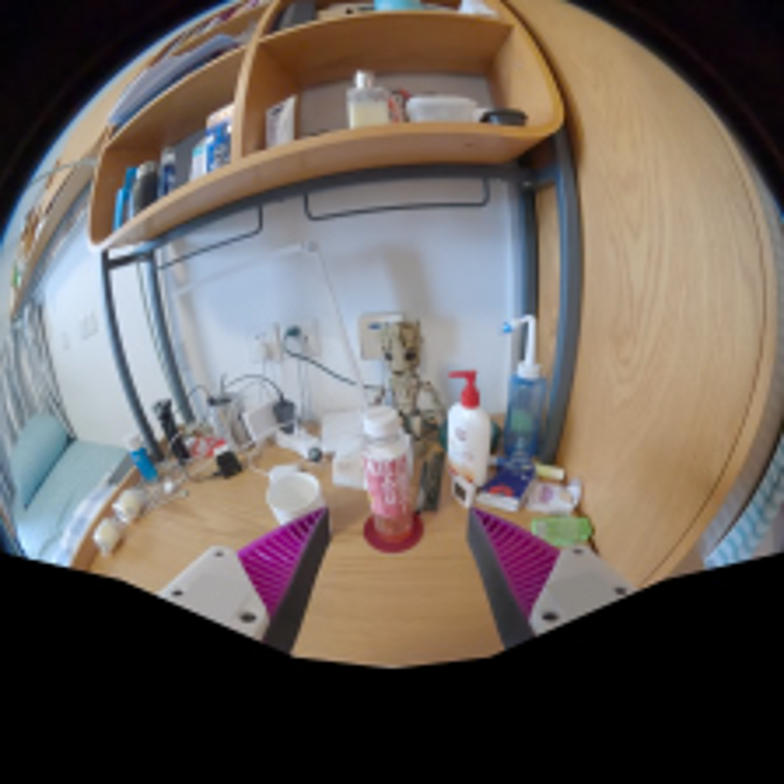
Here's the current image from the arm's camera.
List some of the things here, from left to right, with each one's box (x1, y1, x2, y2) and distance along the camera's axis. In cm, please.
1. clear blue bottle: [126, 434, 158, 483]; 45.3 cm
2. black power adapter: [217, 448, 242, 480]; 52.8 cm
3. white cup: [266, 472, 326, 525]; 41.4 cm
4. black power adapter: [273, 396, 294, 434]; 58.7 cm
5. pink labeled plastic bottle: [364, 406, 413, 542]; 32.5 cm
6. red round coaster: [364, 514, 424, 553]; 39.8 cm
7. white plastic container: [448, 371, 490, 486]; 42.4 cm
8. clear blue bottle: [504, 315, 546, 469]; 45.1 cm
9. green packet: [532, 514, 592, 546]; 34.7 cm

